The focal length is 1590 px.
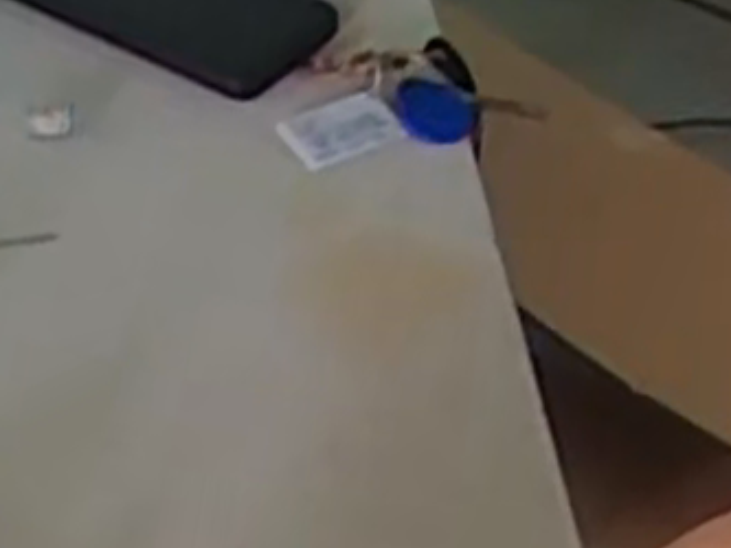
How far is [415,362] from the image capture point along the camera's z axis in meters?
0.59

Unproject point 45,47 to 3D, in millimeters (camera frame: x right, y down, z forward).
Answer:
(-137, -97, 690)

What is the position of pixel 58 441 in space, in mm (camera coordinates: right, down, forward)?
(-101, 56, 525)

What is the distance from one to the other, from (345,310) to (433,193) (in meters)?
0.10

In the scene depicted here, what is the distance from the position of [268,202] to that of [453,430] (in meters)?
0.14

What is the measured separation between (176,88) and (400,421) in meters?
0.21

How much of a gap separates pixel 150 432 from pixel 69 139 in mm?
169

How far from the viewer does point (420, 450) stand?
54.4 centimetres

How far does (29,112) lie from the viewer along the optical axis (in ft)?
2.14

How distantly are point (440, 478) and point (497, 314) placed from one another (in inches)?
3.91

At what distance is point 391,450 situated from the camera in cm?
54.0

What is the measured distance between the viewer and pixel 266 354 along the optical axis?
565mm

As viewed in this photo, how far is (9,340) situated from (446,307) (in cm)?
16.6

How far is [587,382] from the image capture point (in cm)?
98.5

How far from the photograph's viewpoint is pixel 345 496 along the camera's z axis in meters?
0.52

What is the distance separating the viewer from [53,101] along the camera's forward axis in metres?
0.65

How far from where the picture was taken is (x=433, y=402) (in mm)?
568

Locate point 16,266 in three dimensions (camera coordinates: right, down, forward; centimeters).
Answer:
(-13.1, -0.3, 60.0)
